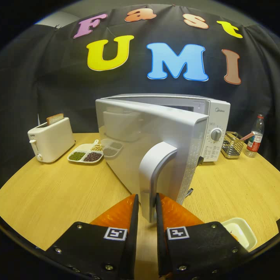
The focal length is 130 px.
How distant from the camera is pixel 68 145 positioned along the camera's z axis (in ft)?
1.839

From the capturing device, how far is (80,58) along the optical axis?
59.9cm

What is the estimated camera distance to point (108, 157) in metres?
0.368

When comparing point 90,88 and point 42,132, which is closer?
point 42,132

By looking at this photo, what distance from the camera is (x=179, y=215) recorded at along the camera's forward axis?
0.287 ft

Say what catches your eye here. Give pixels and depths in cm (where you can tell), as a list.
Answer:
- wire rack (232, 145)
- water bottle (255, 135)
- white toaster (51, 139): 43.5 cm
- wooden table (51, 194): 28.7 cm
- white microwave (212, 125): 33.4 cm

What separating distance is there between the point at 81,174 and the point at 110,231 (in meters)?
0.371

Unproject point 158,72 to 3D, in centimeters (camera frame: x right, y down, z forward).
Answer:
(10.0, -44.5, 62.4)

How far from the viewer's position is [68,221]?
21.0 centimetres

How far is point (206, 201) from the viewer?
0.258 meters

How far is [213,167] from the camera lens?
1.270 ft

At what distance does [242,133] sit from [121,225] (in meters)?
0.948

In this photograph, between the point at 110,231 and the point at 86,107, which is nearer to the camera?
the point at 110,231

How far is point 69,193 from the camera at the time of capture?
29.9 centimetres

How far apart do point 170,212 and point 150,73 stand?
747 millimetres

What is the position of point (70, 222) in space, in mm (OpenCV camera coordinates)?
(-174, 224, 210)

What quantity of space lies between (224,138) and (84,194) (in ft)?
1.858

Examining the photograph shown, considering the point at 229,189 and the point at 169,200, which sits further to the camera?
the point at 229,189
